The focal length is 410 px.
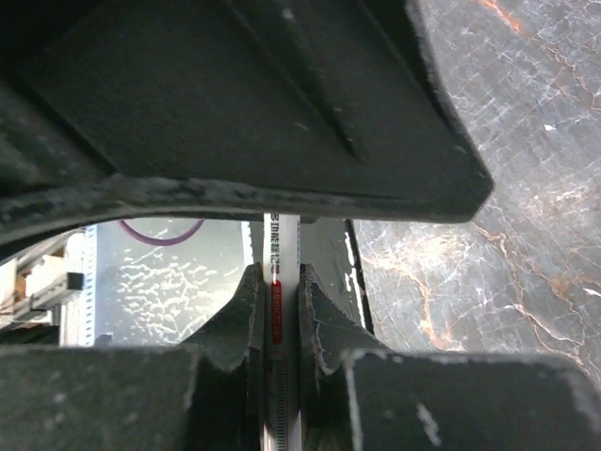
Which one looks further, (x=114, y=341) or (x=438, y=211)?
(x=114, y=341)

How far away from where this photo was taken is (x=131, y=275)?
1.875 feet

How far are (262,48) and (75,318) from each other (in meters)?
0.721

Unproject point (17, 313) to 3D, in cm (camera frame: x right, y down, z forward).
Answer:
(-54.4, 16.9, 75.7)

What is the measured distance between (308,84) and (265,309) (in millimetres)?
56

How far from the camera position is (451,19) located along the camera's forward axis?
0.339 meters

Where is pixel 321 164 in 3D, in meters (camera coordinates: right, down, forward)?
(0.004, -0.011, 0.072)

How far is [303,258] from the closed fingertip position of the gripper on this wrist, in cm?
23.9

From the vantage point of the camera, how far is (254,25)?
6.5cm

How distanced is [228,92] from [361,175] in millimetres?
28

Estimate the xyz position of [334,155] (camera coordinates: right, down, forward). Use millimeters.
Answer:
(6, -13, 73)

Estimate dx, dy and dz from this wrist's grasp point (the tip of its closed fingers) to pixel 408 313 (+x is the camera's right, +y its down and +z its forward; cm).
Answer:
(8.9, 5.1, 16.8)

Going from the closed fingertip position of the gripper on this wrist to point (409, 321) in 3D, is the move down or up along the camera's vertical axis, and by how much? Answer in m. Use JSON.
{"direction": "down", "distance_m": 0.057}

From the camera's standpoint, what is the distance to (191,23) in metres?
0.061

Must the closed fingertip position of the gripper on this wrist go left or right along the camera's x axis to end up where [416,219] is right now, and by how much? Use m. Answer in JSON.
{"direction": "right", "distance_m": 0.029}

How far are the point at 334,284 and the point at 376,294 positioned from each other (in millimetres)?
42

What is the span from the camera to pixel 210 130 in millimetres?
62

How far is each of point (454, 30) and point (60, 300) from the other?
70.6 centimetres

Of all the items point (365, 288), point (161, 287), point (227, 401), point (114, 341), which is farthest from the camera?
point (114, 341)

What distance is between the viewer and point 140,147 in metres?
0.056

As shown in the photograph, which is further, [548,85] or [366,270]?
[366,270]

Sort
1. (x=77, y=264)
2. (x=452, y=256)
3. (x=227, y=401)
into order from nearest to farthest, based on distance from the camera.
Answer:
(x=227, y=401) < (x=452, y=256) < (x=77, y=264)

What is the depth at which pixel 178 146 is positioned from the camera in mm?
60

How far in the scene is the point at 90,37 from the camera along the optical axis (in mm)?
54

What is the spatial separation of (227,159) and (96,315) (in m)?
0.648

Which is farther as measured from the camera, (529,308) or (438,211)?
(529,308)

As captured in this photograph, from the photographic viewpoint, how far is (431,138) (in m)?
0.082
